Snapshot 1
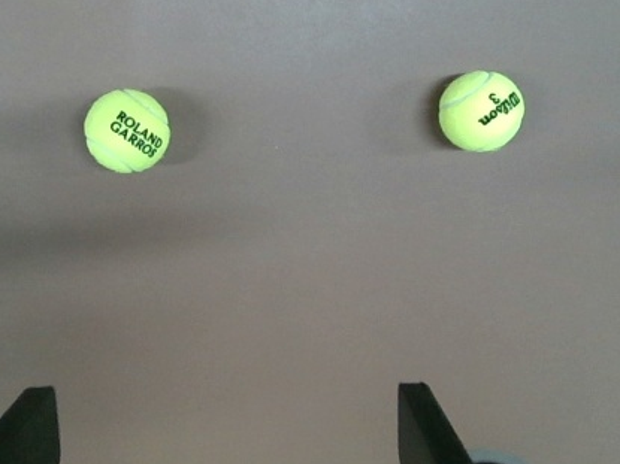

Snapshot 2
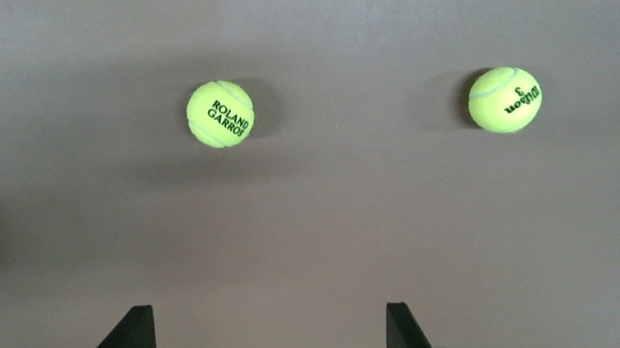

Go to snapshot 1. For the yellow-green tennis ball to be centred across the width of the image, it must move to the right.
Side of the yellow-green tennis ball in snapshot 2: right.
